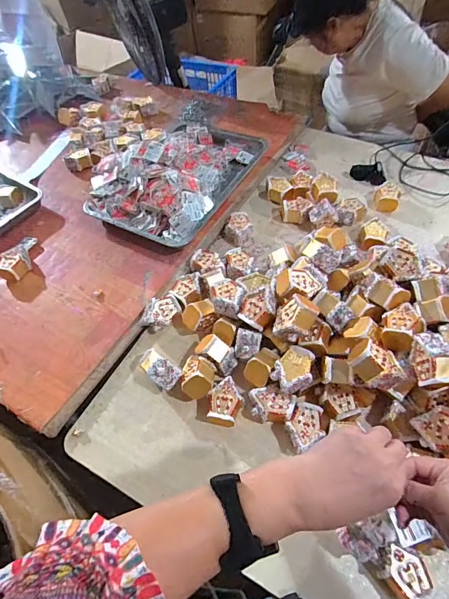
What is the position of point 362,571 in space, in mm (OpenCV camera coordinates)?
(208, 409, 542)

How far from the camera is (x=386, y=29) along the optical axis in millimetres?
1010

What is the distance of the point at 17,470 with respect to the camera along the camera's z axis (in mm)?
565

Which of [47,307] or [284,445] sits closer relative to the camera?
[284,445]

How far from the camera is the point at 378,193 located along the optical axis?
97.6 cm

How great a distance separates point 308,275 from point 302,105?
1.948 m

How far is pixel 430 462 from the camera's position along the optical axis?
0.385 meters

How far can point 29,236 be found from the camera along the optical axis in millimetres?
960

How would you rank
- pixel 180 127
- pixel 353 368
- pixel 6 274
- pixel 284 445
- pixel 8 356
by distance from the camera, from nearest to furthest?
pixel 353 368 → pixel 284 445 → pixel 8 356 → pixel 6 274 → pixel 180 127

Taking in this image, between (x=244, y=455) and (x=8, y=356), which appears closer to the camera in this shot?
(x=244, y=455)

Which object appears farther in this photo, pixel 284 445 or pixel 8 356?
pixel 8 356

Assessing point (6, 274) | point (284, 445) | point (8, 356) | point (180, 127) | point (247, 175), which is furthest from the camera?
point (180, 127)

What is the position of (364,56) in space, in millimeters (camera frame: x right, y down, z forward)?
(413, -716, 1060)

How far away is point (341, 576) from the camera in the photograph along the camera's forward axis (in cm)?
54.1

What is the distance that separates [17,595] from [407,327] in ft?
1.979

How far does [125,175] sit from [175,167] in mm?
135

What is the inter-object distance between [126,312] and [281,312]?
347 millimetres

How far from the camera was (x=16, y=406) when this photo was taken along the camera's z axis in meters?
0.688

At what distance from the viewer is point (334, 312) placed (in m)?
0.659

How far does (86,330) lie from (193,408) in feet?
0.961

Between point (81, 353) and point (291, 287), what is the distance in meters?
0.452

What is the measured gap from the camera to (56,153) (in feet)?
3.922

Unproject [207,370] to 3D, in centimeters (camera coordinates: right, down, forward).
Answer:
(-3.2, 13.3, 67.5)
